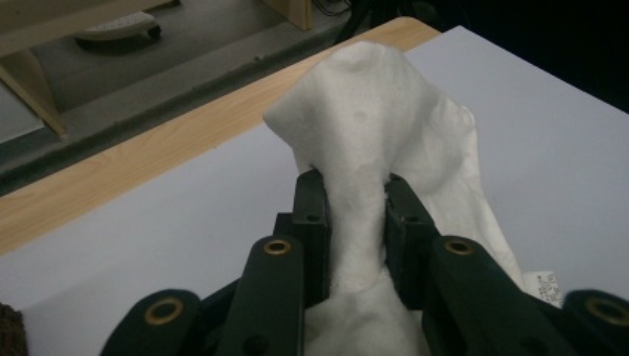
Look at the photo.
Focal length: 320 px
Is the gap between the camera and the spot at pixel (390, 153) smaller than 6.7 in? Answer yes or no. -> yes
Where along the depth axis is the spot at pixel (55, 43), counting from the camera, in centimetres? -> 158.8 cm
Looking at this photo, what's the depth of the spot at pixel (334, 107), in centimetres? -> 9.6 cm
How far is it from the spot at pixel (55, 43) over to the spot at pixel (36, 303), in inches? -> 73.6 in
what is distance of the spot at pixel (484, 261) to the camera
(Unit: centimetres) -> 6.7 cm
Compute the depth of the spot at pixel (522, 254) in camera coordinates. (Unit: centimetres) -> 26.6 cm
